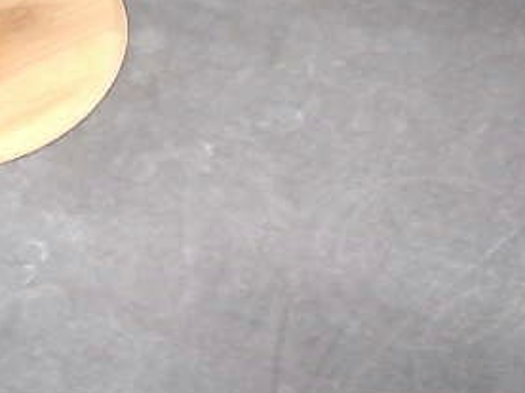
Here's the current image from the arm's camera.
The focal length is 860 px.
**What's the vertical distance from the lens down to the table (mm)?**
The camera is at 307 millimetres.

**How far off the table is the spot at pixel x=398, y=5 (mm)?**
It's 0 millimetres up.

